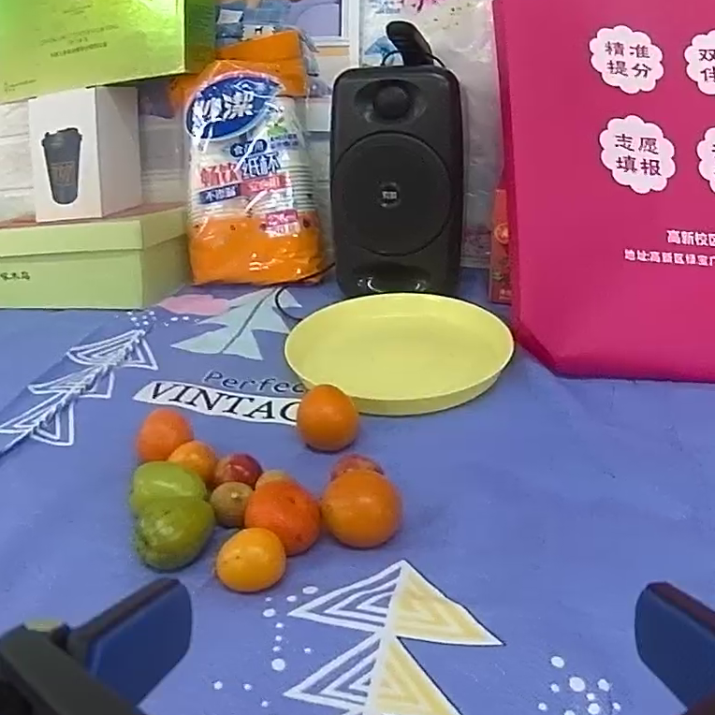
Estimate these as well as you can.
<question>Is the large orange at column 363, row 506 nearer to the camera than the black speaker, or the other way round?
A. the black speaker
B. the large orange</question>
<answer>B. the large orange</answer>
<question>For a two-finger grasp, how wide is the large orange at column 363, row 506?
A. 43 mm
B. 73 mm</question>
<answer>A. 43 mm</answer>
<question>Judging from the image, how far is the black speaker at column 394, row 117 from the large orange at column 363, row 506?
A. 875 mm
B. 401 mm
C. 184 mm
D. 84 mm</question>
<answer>B. 401 mm</answer>
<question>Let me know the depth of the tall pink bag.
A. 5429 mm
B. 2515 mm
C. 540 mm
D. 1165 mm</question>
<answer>C. 540 mm</answer>
